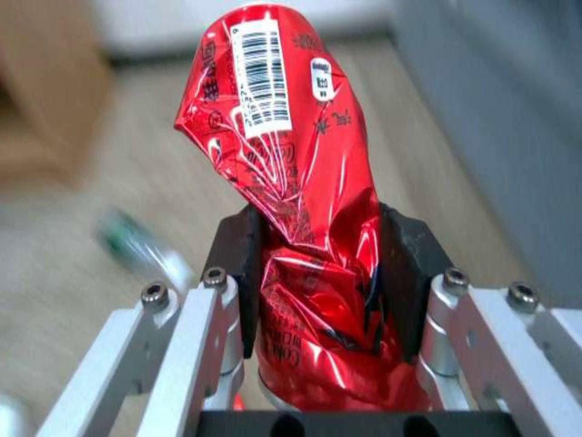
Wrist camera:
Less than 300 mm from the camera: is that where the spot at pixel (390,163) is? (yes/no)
No.

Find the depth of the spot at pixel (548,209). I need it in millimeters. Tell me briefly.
389 mm or so.

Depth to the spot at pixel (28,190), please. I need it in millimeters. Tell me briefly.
Roughly 575 mm from the viewpoint.

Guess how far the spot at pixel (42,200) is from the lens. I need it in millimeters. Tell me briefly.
About 561 mm from the camera.

